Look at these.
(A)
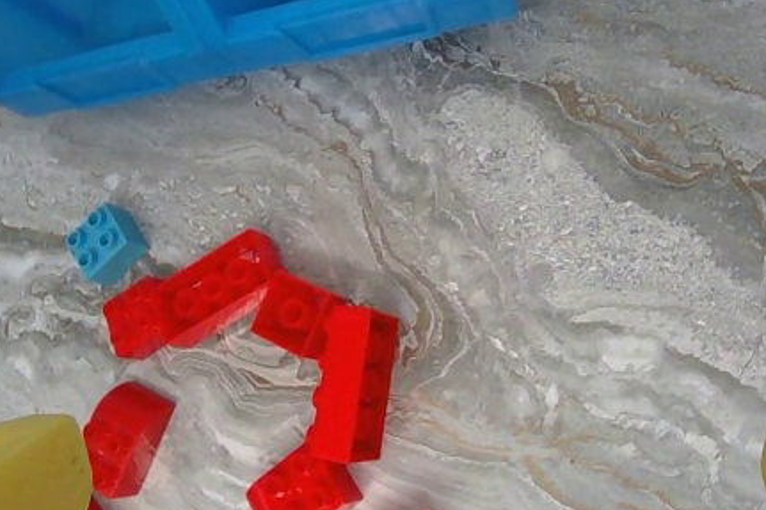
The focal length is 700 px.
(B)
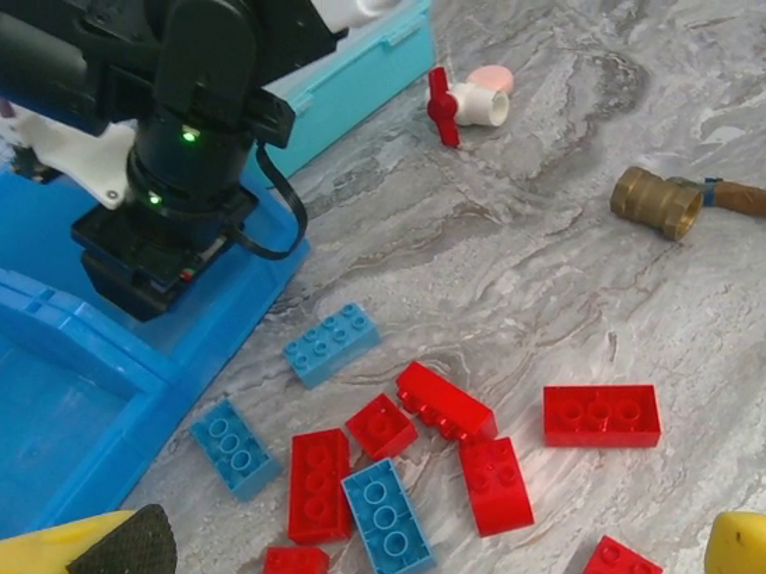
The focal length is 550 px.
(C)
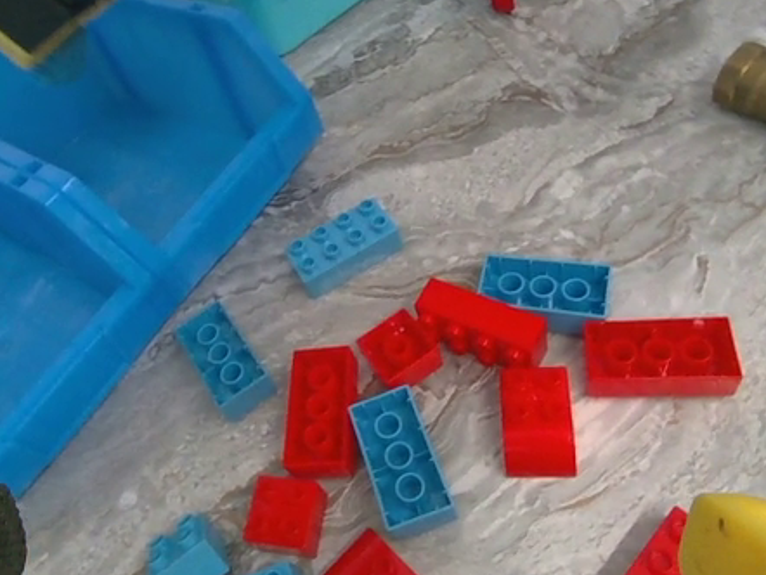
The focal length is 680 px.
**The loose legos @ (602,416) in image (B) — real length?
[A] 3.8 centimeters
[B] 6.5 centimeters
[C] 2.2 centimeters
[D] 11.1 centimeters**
[B] 6.5 centimeters

